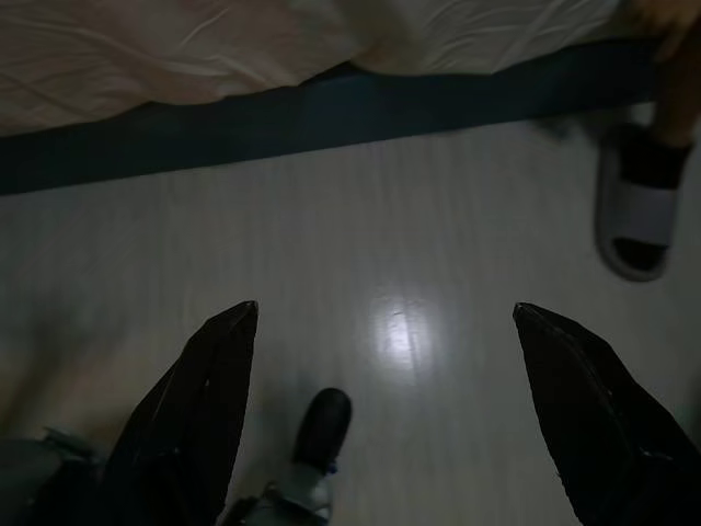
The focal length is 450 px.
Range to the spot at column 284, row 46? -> 19.5 in
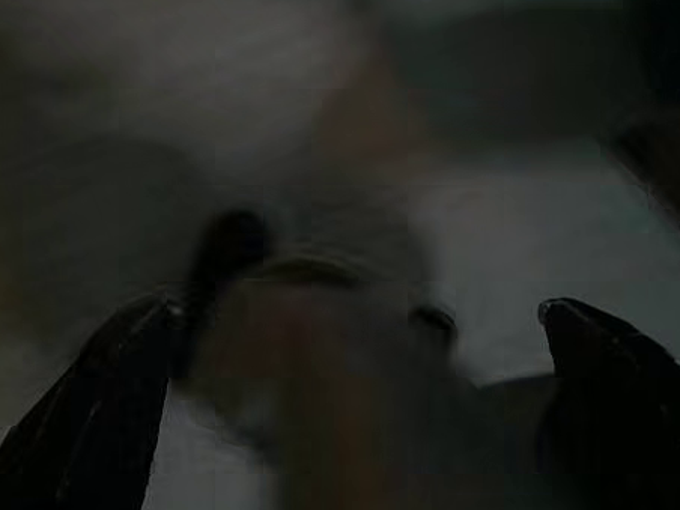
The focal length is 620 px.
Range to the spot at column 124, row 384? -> 3.4 in
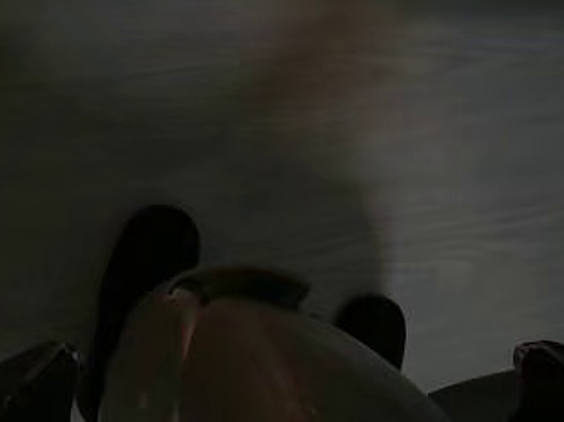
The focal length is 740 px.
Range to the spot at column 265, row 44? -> 25.0 in
